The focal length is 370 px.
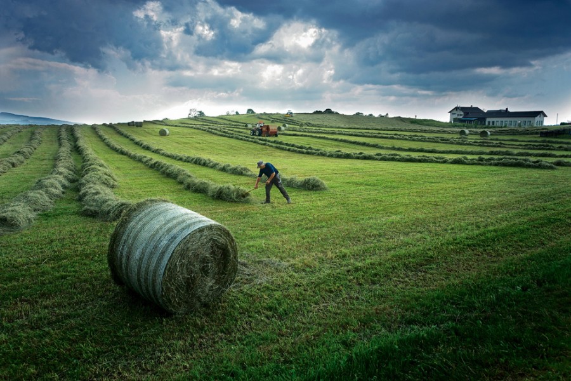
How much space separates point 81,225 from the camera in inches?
464

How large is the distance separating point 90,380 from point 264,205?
33.1 ft

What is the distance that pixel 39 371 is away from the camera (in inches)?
195

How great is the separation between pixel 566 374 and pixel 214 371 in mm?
4267

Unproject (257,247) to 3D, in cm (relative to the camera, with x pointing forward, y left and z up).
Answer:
(946, 71, -147)

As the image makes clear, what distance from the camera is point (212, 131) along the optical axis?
61.1 meters

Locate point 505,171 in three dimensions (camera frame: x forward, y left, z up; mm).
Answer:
(23031, -13815, 1216)

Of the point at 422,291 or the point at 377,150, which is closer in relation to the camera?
the point at 422,291

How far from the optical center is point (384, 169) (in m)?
24.5

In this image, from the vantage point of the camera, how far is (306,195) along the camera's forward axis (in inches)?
643

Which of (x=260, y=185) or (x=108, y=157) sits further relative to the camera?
(x=108, y=157)

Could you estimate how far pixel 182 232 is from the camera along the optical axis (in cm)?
652

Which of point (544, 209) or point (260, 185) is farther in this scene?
point (260, 185)

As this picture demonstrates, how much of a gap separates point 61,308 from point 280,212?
792 cm

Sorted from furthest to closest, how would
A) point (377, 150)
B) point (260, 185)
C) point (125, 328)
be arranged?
1. point (377, 150)
2. point (260, 185)
3. point (125, 328)

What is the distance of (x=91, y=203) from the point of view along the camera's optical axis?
13.8 meters

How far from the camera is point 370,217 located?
1216 cm

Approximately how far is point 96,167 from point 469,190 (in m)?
20.3

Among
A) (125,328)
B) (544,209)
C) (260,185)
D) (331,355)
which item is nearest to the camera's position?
(331,355)

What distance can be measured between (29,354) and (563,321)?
7.75 meters

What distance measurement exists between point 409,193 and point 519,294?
1015cm

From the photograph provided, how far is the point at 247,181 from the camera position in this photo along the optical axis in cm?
2017

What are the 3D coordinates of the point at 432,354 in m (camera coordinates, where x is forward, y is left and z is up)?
(4.87, -1.95, -2.18)
